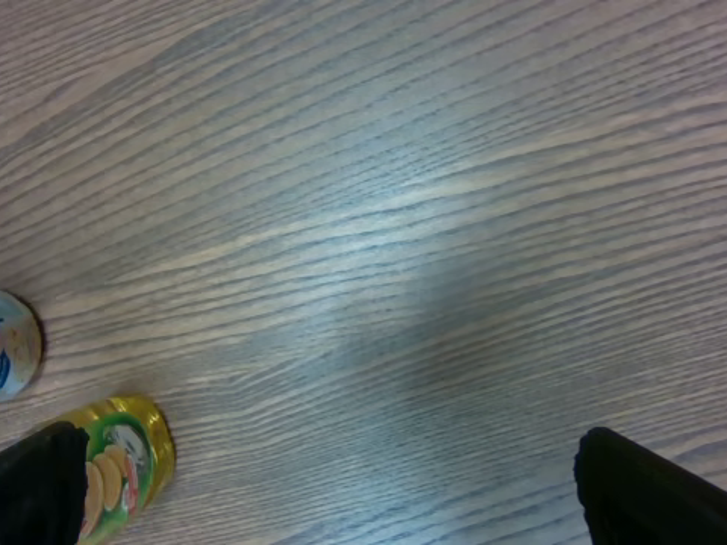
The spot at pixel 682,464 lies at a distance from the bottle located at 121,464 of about 27.6 cm.
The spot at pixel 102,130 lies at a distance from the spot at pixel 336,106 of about 13.7 cm.
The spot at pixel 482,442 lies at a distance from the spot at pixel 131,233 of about 22.5 cm.
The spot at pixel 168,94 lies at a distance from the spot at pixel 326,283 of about 14.0 cm.
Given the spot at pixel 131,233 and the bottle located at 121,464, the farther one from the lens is the spot at pixel 131,233.
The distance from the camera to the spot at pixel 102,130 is 27.6 cm.
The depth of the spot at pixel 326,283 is 26.5 cm.
